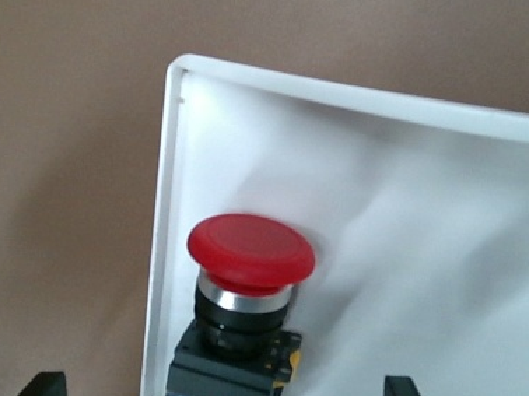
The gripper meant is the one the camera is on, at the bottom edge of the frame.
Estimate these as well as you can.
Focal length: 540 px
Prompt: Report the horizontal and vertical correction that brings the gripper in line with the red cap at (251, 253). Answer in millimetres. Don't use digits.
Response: right: seven millimetres, then up: forty-one millimetres

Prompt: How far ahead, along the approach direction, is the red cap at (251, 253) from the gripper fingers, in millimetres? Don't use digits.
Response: five millimetres

